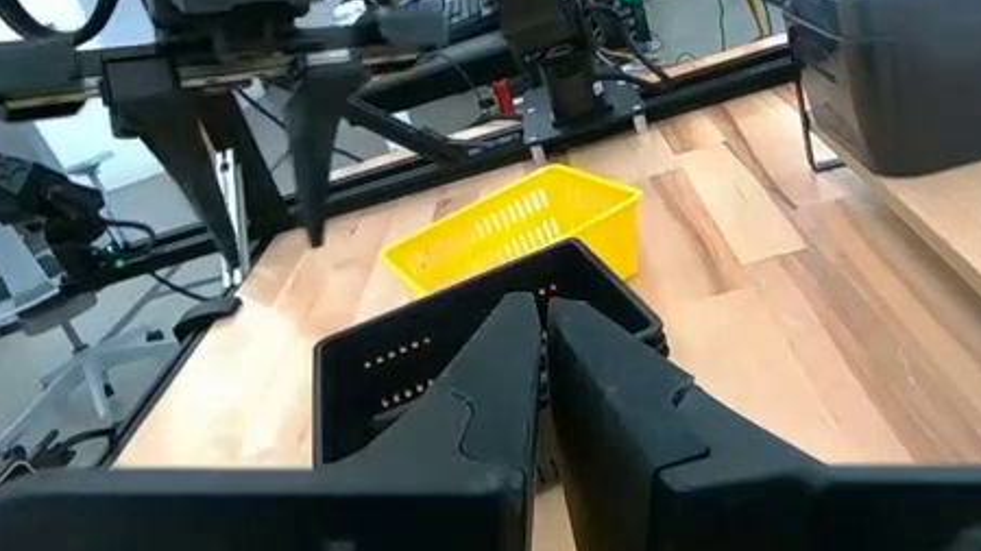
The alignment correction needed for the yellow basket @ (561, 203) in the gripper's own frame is 48 millimeters right and 138 millimeters down.
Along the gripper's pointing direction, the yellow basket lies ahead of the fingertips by 407 millimeters.
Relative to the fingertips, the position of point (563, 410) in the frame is lower.
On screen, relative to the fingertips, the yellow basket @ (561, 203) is higher.
